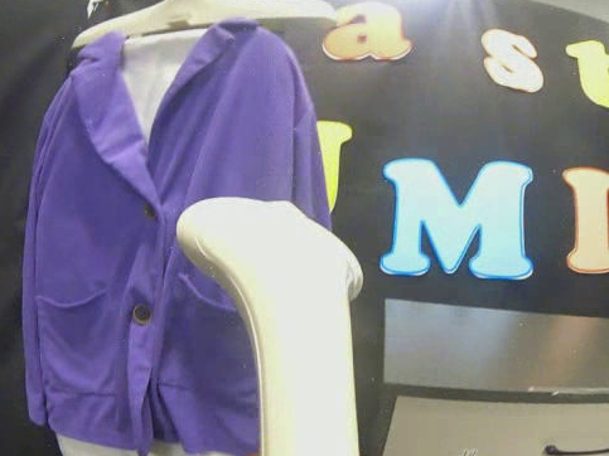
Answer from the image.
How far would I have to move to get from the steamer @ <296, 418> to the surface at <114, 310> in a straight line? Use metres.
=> About 0.389 m apart.
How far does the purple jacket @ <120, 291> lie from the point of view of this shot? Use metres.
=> It's roughly 0.430 m from the lens.
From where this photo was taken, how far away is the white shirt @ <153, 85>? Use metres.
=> Its depth is about 0.462 m.
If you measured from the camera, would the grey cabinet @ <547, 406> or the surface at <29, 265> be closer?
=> That would be the grey cabinet @ <547, 406>.
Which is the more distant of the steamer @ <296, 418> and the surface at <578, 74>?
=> The surface at <578, 74>, by depth.
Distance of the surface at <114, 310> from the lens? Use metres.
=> The camera is 0.430 m from the surface at <114, 310>.
